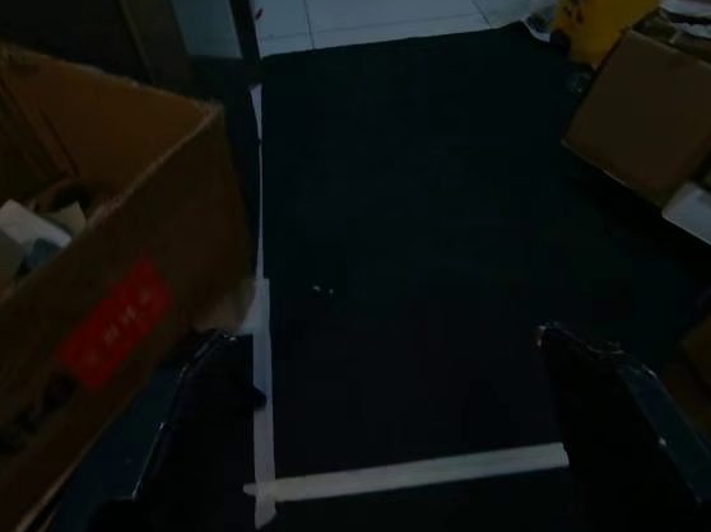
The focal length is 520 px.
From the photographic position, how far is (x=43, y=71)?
50.6 centimetres

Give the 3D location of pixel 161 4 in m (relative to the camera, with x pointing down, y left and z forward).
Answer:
(-0.308, 0.229, 0.618)

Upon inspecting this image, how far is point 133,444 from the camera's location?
0.233 ft

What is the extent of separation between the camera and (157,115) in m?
0.466

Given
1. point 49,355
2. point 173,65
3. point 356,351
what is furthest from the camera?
point 356,351

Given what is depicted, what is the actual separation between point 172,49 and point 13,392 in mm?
479

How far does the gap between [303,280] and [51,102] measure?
1.840ft

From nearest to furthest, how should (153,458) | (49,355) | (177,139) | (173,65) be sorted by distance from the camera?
(153,458)
(49,355)
(177,139)
(173,65)

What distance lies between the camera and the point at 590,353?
9.1 centimetres

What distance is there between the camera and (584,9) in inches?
53.05

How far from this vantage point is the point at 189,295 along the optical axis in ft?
1.565

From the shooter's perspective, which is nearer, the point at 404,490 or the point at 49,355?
the point at 49,355

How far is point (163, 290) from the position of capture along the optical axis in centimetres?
43.9

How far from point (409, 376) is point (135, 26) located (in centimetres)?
64.2

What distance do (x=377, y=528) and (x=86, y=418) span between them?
0.471 meters

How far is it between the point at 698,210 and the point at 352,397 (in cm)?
70.1

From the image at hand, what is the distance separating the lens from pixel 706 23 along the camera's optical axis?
0.910m

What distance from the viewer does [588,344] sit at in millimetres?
94

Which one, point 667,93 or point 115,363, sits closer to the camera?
point 115,363

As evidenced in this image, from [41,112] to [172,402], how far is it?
1.997 feet

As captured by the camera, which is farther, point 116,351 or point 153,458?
point 116,351

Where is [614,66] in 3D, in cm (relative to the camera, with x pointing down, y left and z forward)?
(-38.4, -49.9, 101.5)

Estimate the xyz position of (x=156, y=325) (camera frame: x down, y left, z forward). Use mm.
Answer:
(51, 172, 449)
